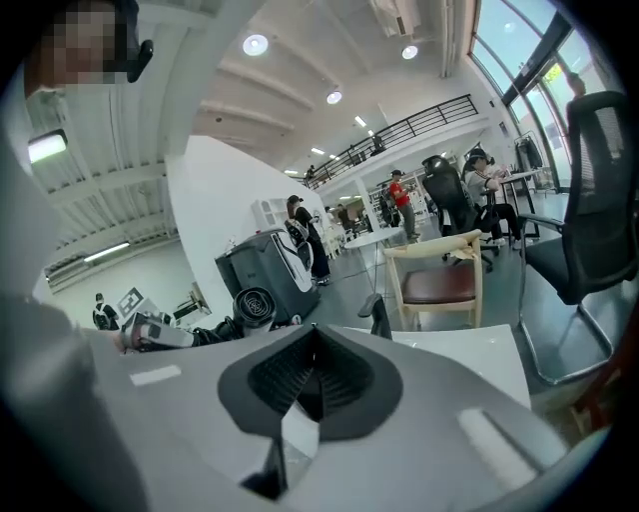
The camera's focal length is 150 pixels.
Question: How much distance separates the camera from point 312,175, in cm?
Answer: 646.7

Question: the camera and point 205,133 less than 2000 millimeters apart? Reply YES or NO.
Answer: NO

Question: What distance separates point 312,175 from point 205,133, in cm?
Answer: 460.4

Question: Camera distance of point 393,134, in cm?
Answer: 422.4

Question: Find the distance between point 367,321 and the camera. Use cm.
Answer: 127.0

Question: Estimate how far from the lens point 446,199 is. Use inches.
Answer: 44.4

